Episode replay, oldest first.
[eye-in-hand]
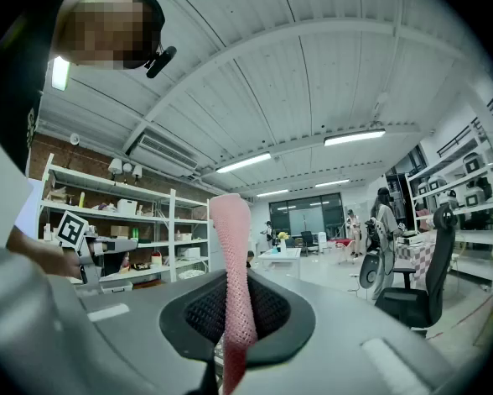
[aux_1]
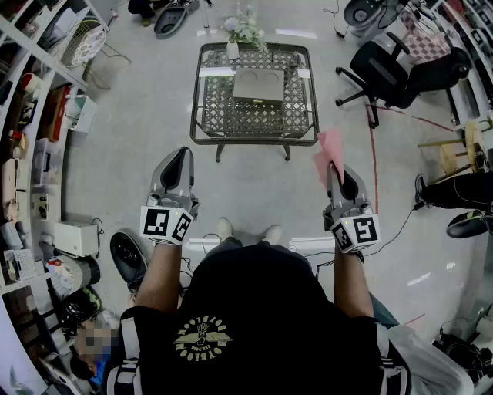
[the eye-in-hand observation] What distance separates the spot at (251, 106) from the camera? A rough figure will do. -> 1.7 m
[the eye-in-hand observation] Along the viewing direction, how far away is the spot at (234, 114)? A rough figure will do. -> 1.8 m
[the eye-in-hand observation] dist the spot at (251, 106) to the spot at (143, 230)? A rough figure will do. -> 2.9 m
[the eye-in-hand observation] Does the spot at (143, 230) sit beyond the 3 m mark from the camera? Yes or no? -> no
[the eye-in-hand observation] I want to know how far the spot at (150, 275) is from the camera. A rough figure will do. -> 1.8 m
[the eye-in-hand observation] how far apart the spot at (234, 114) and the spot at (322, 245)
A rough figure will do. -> 5.1 m
